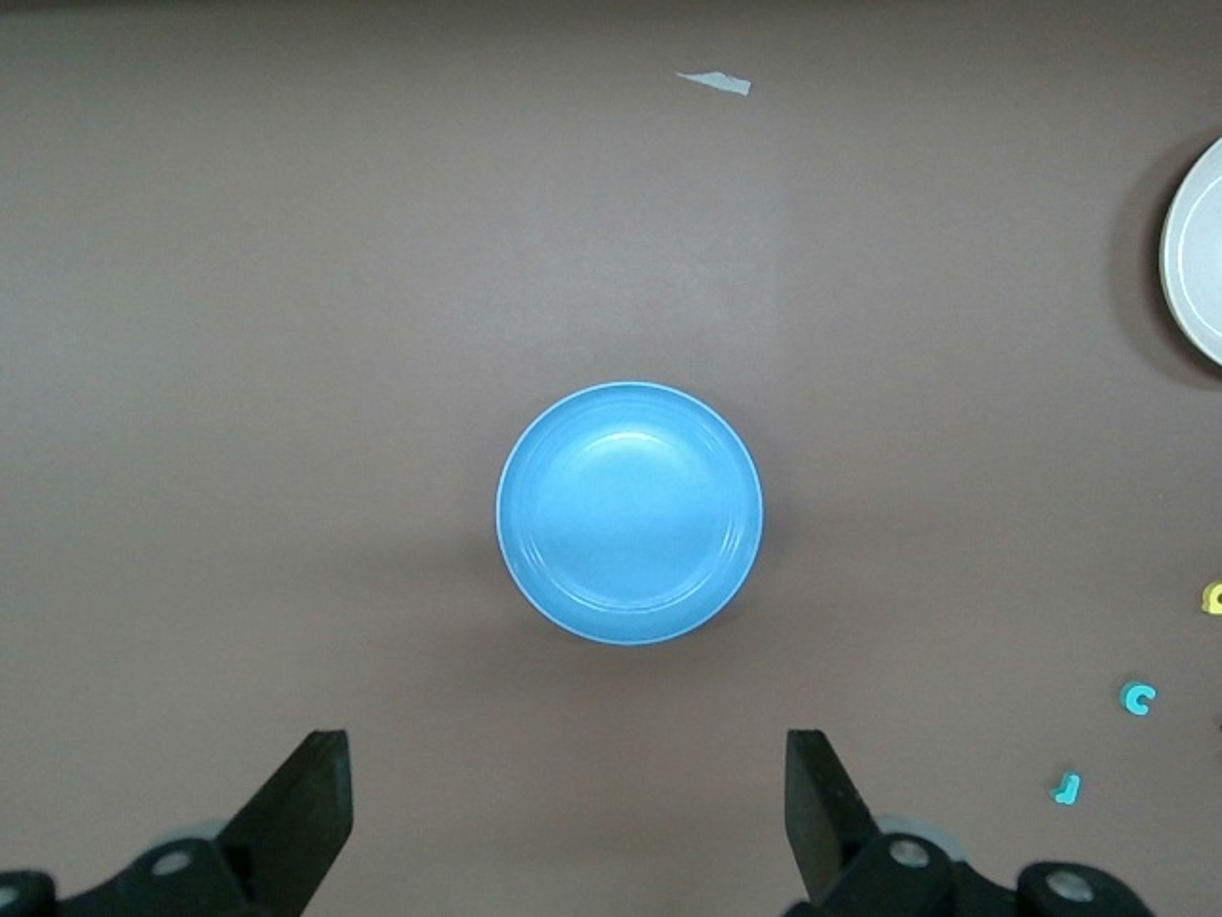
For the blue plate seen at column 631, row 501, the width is 196 mm.
